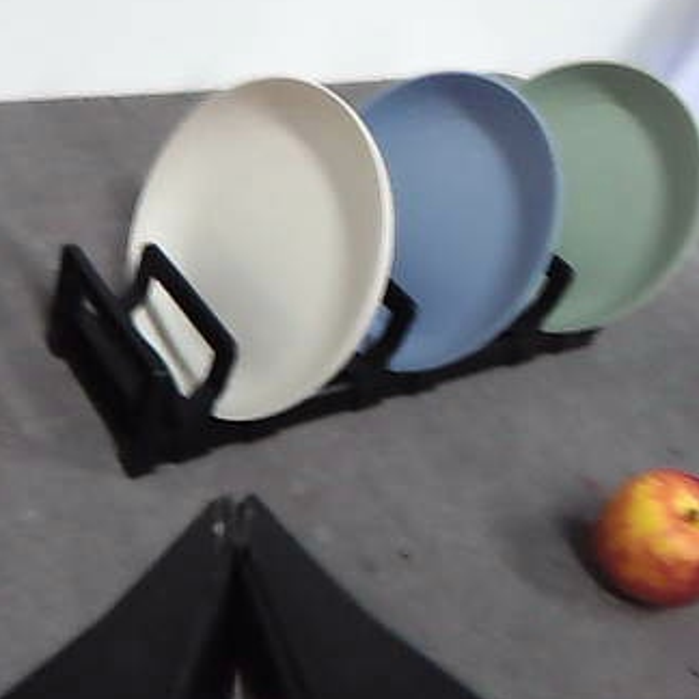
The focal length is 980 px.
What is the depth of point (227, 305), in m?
0.603
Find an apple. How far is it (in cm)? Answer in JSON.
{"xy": [665, 536], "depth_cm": 52.5}
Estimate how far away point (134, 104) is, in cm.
90.0
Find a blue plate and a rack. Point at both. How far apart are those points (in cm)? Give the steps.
Blue plate: at (464, 145), depth ≈ 64.5 cm
Rack: at (162, 426), depth ≈ 55.2 cm
Difference across the image ≈ 26.1 cm
Depth difference = 64.5 - 55.2 = 9.3 cm
Total distance = sqrt(difference across the image^2 + depth difference^2) = sqrt(26.1^2 + 9.3^2) = 27.7 cm
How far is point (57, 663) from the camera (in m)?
0.087
